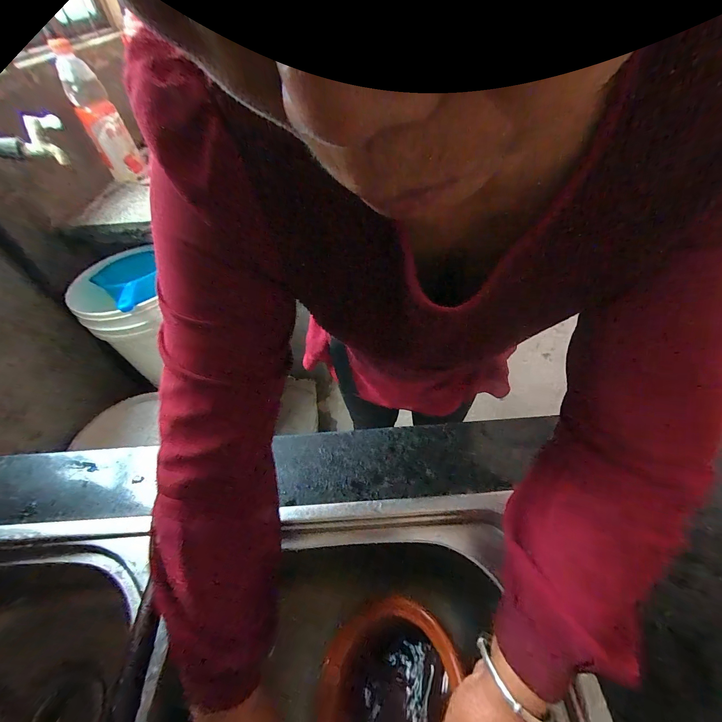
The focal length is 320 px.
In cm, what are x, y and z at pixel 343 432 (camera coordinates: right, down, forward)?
(-2.3, 9.7, 43.1)

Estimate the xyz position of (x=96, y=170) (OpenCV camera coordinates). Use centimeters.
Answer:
(-69.9, -50.5, 84.2)

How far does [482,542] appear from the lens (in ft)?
1.157

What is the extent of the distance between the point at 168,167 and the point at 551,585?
35.7 centimetres

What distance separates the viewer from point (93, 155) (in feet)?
2.711

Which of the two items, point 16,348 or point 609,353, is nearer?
point 609,353

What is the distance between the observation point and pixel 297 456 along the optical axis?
40.9cm

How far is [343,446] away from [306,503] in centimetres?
8.1

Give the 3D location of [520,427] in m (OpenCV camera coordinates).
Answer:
(0.210, 0.087, 0.420)

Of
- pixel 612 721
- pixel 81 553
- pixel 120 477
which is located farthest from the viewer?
pixel 120 477

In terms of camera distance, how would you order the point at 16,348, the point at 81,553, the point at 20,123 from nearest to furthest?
the point at 81,553
the point at 20,123
the point at 16,348

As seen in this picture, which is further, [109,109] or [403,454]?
[109,109]

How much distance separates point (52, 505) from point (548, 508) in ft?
1.723

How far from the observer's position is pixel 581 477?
244 mm

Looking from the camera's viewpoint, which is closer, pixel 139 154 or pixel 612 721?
pixel 612 721

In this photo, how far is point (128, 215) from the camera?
2.611 feet

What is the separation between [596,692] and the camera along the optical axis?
0.873 feet

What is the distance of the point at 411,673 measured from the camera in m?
0.378

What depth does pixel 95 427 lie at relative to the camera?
764mm

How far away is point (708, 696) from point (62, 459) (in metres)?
0.719

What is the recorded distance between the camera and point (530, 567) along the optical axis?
0.825ft

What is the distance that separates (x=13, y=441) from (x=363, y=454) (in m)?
0.811

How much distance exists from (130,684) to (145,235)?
883mm
